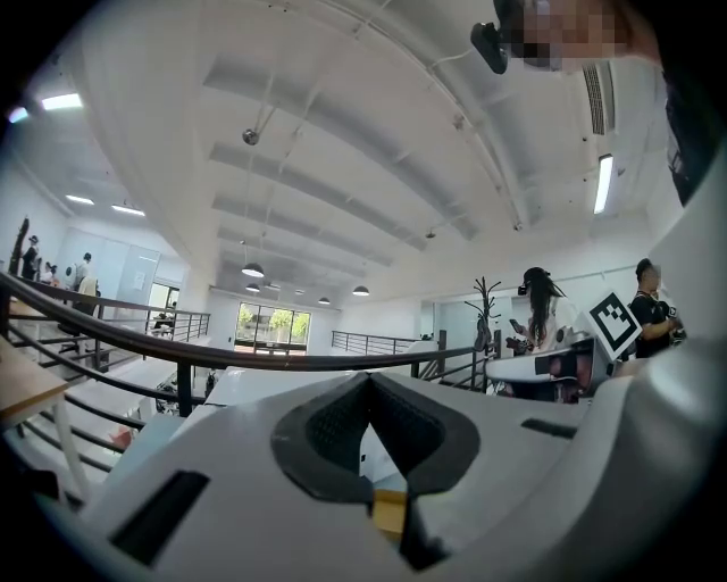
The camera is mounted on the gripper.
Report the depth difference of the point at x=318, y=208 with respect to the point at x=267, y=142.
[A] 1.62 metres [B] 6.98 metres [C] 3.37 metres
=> A
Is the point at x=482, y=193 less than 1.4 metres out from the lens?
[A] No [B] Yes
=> A
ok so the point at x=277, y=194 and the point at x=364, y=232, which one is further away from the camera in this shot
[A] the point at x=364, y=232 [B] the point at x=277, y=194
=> A
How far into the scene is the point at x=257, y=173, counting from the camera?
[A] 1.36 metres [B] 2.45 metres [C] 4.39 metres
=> B
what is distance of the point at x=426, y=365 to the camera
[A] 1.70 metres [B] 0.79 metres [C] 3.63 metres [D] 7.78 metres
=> C
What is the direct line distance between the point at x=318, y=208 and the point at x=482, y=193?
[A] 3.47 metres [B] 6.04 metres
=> A
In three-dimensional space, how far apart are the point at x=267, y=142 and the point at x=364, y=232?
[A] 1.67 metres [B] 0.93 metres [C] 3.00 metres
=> C
